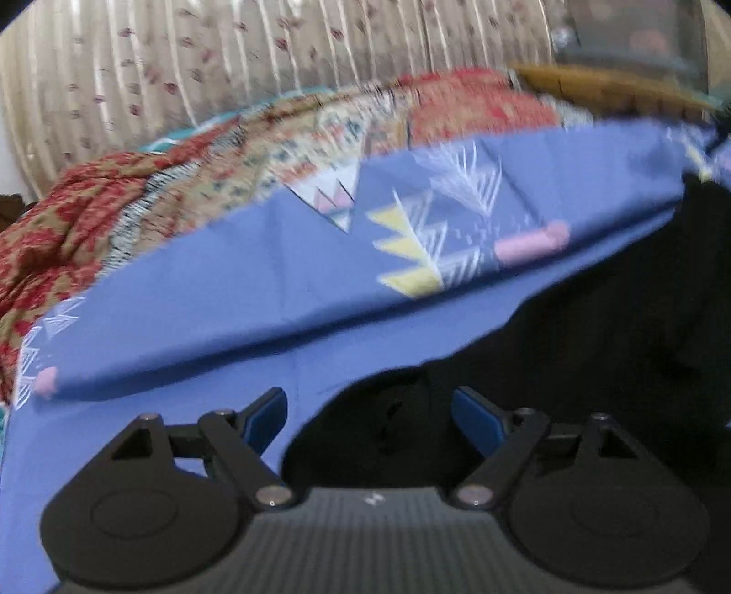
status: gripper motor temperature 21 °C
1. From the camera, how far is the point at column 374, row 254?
Around 27.7 cm.
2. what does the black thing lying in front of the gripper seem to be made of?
it seems to be made of soft fabric.
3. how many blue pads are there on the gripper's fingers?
there are two blue pads, one on each finger.
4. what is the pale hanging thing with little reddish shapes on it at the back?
it's a curtain.
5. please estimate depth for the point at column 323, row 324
About 26.1 cm.
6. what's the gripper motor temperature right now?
21 °c
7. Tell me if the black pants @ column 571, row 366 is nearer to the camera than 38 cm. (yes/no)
Yes
